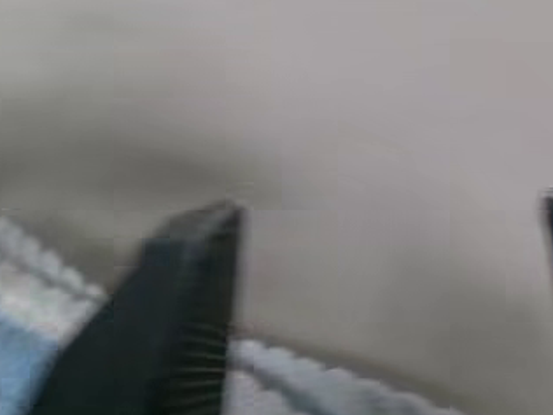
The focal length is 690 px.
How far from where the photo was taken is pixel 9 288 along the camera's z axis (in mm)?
182

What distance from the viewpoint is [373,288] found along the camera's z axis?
153 mm

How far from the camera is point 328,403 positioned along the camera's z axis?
13.6 centimetres

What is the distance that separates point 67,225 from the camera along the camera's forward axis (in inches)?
7.95

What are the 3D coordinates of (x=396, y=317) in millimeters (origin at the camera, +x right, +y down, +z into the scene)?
(26, 24, 148)

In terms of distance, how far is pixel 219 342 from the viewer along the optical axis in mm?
82

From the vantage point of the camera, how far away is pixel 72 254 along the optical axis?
192mm

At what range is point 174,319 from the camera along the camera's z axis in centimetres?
6.9

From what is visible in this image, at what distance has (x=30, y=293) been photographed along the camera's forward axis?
179 mm

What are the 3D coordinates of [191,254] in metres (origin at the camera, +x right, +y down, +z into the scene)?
(-0.009, 0.005, 0.078)

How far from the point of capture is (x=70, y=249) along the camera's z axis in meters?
0.194
